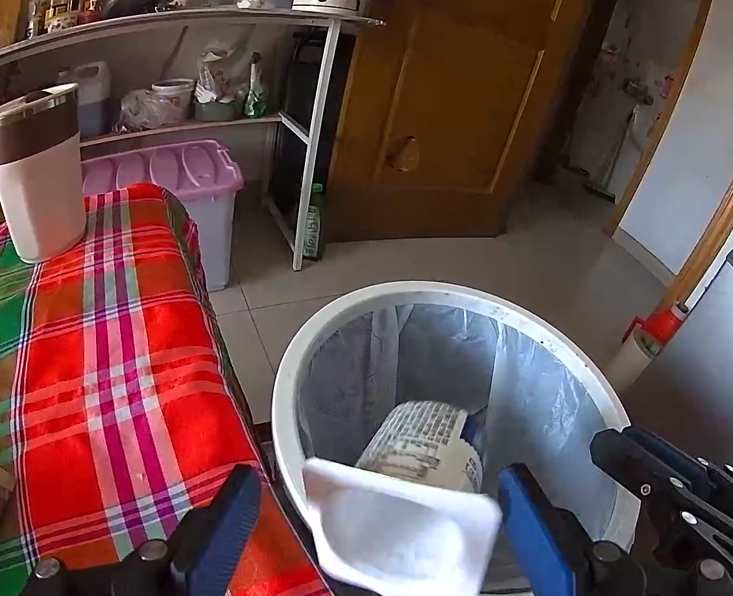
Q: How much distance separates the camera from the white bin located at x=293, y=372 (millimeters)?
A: 213mm
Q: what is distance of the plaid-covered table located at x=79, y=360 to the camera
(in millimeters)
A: 189mm
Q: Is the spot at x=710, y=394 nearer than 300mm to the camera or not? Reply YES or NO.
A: NO
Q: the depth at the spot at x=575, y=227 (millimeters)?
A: 2095mm
